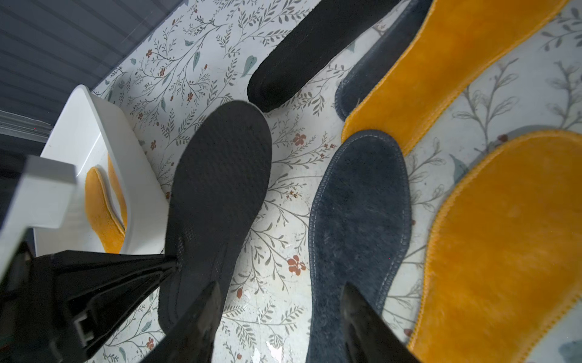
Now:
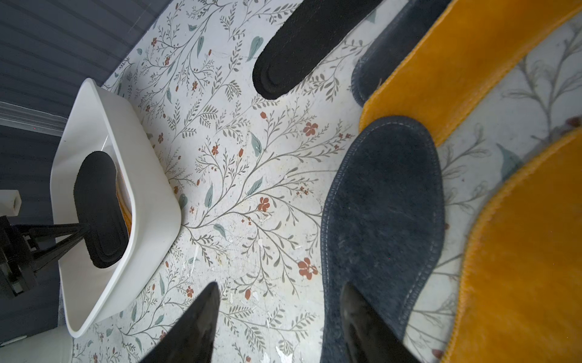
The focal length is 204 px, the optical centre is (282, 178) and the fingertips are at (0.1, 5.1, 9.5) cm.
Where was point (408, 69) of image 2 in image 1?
[380, 92]
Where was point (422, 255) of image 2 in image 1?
[394, 247]
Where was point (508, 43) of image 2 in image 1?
[455, 76]
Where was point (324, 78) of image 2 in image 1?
[311, 95]
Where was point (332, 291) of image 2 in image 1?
[319, 283]
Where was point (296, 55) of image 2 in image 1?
[287, 74]
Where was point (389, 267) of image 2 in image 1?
[367, 259]
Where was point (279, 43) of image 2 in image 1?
[272, 63]
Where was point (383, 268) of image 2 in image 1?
[363, 260]
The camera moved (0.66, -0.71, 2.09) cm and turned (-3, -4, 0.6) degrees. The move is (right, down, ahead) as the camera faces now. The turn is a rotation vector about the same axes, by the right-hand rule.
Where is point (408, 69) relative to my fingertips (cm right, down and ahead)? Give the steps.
Same point in image 1: (380, 92)
Lens distortion: small
Corrected for the turn = (380, 92) rotated by (3, 4, -0.6) degrees = (400, 74)
Shift in x = 400 - 408 = -8 px, too small to triangulate
Depth by eye ≈ 15.5 cm
Right of the camera ≈ 9.6 cm
Down from the camera ≈ -7.7 cm
Offset = (right, down, depth) - fingertips = (9.6, -7.7, 15.5) - (0.1, 5.1, 9.5) = (9.5, -12.8, 6.0) cm
If I closed now, would that point be between the fingertips? no
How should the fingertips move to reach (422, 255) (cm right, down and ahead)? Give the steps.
Same point in image 1: (394, 247)
Lens distortion: small
Corrected for the turn = (394, 247) rotated by (3, 4, -0.6) degrees = (412, 237)
Shift in y = 237 - 255 = -18 px
Pixels from centre = 237 - 178 = 59 px
Depth = (focal length · move down - pixels from centre · move ahead) / shift = (204 · (-0.71) - 59 · 2.09) / (-18) = (-144.84 - 123.31) / (-18) = -268.15 / (-18) = 14.9 cm
Right of the camera ≈ 10.3 cm
Down from the camera ≈ 5.3 cm
Offset = (right, down, depth) - fingertips = (10.3, 5.3, 14.9) - (0.1, 5.1, 9.5) = (10.2, 0.2, 5.4) cm
If I closed now, would that point be between the fingertips? no
